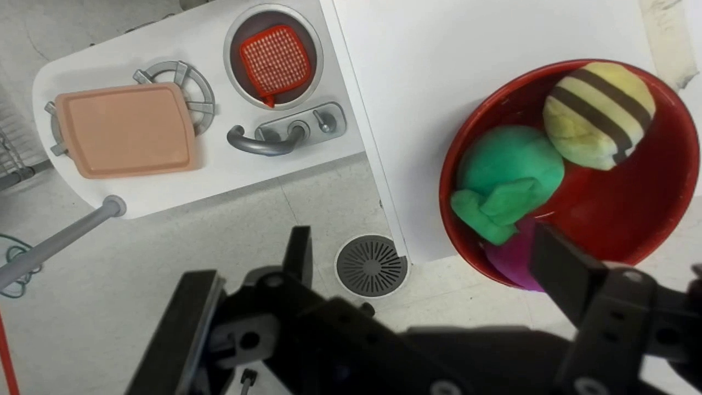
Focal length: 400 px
**Can the camera see the floor drain right now? (yes/no)**
Yes

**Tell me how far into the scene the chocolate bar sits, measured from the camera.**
I'd need a view that shows the chocolate bar, and this one doesn't.

**Which is the far one, the spot at [244, 335] or the spot at [288, 102]?**
The spot at [288, 102] is the more distant one.

